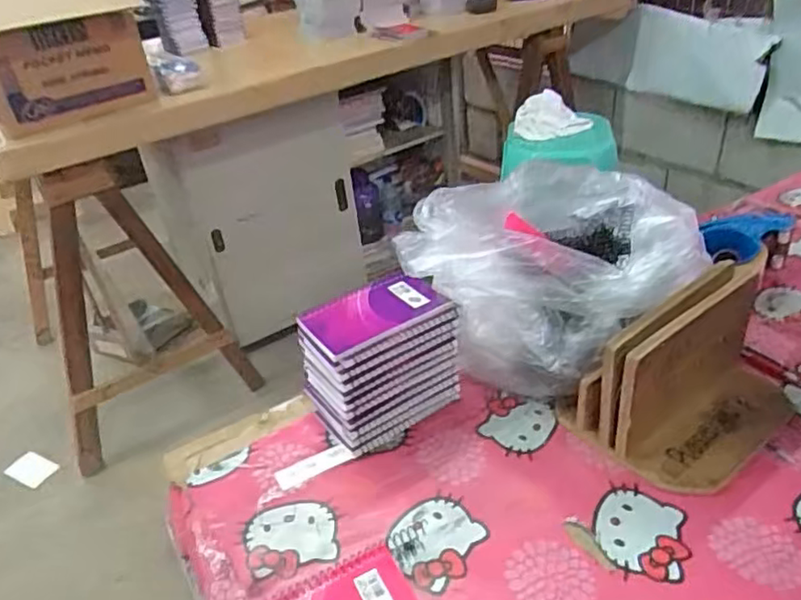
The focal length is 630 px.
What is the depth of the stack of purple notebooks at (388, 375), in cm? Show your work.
Edge pixels: (305, 392), (455, 325)
Physical size ≈ 16.7 cm
Size in the image = sqrt((455 - 305)^2 + (392 - 325)^2) = 164 px
Depth = focal length * physical size / size in the image = 630 * 16.7 / 164 = 64.2 cm
